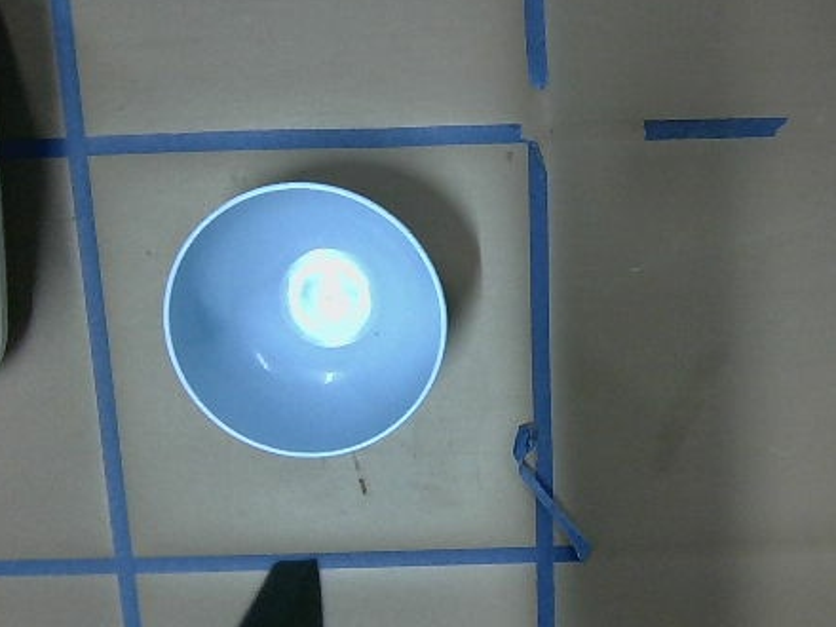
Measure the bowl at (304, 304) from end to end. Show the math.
True span: about 13.7 cm
Endpoints: (164, 319), (447, 319)
Span in pixels = 447 - 164 = 283 px
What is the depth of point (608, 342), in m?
0.48
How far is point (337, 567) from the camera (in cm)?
50.6
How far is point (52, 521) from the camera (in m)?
0.50
